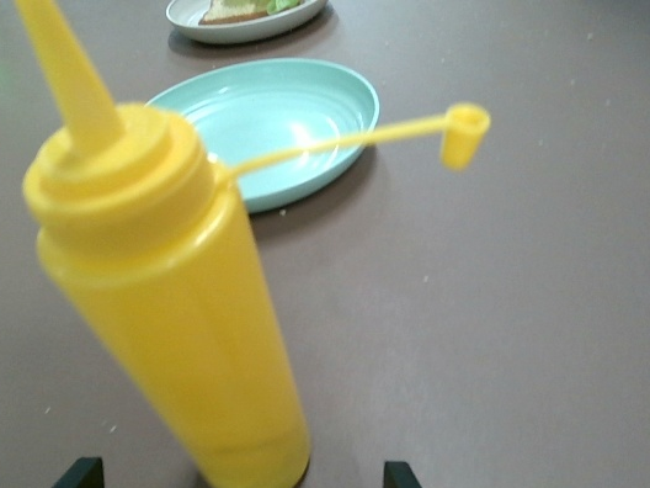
Select the object closer to the gripper's fingertips: the conical nozzle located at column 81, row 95 or the yellow squeeze bottle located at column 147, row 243. The yellow squeeze bottle.
Against the conical nozzle as a reference, what is the depth of the plate located at column 250, row 110 relative to the camera? Answer farther or closer. Farther.
In the photo, is the plate located at column 250, row 110 further right or further left than the conical nozzle? Right.
